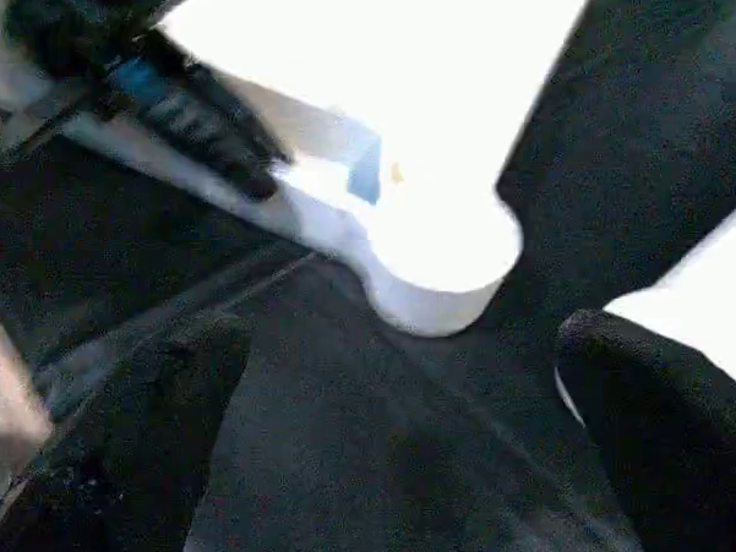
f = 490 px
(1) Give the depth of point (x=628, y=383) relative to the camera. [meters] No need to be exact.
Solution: 0.08
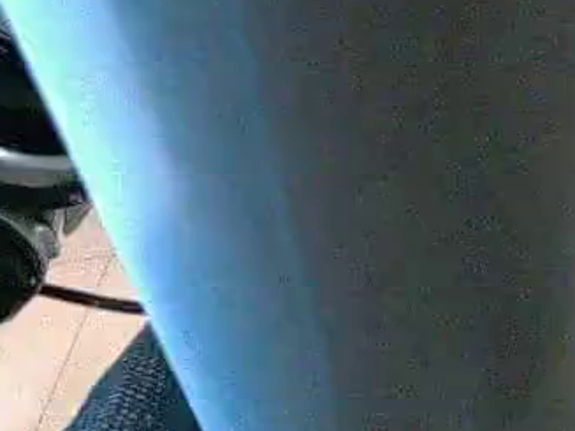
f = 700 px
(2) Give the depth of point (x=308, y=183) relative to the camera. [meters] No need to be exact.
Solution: 0.04
